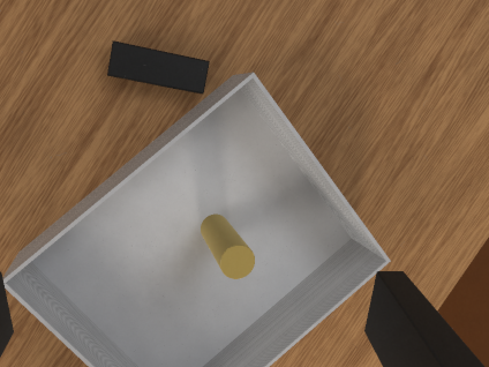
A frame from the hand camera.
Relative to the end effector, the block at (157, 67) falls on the left.
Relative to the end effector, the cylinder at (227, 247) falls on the right.
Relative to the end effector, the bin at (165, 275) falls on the left.
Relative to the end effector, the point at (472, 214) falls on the right.
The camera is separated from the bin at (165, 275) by 13.7 inches.
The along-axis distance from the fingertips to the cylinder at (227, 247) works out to 5.5 inches.
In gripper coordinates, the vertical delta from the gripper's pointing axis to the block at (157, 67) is 1.4 inches up.
